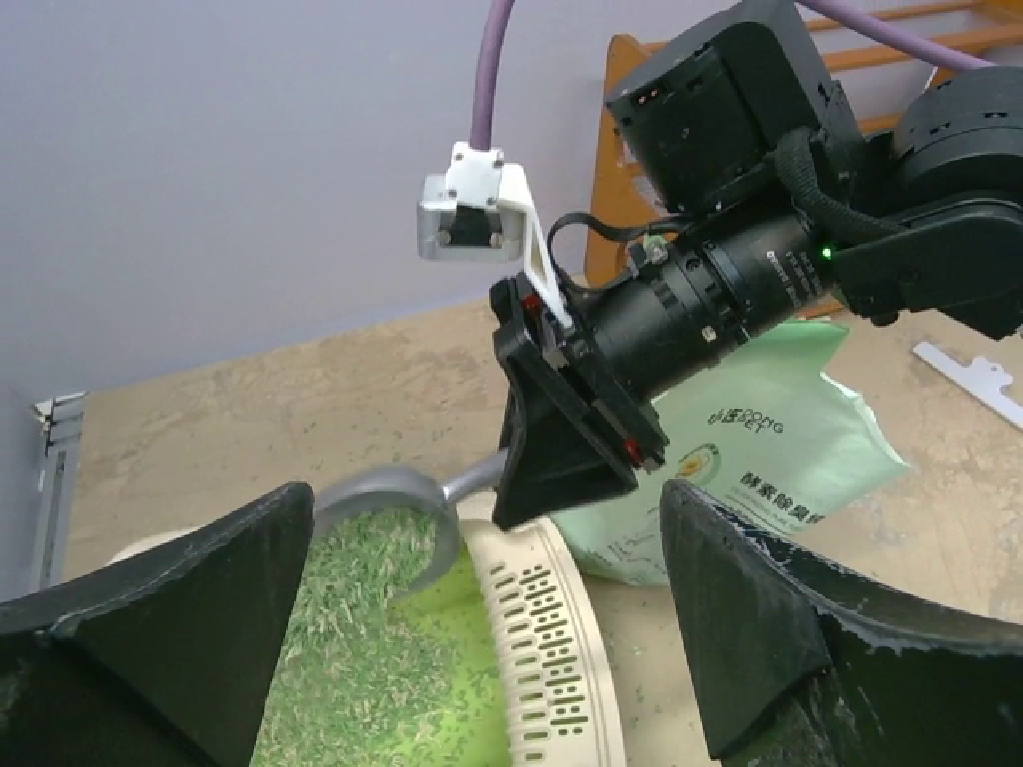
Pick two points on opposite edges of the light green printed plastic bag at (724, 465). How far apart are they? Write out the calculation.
Physical size ~ 24.3 cm
Edges: (573, 551), (854, 392)
Apparent size = sqrt((854 - 573)**2 + (551 - 392)**2) = 323 px
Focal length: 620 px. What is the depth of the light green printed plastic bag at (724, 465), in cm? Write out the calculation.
Depth = focal length * physical size / apparent size = 620 * 24.3 / 323 = 46.6 cm
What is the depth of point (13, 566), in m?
0.599
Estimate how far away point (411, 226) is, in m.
0.722
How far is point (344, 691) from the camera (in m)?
0.504
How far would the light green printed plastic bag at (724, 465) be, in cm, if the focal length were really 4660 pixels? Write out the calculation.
Depth = focal length * physical size / apparent size = 4660 * 24.3 / 323 = 350.6 cm
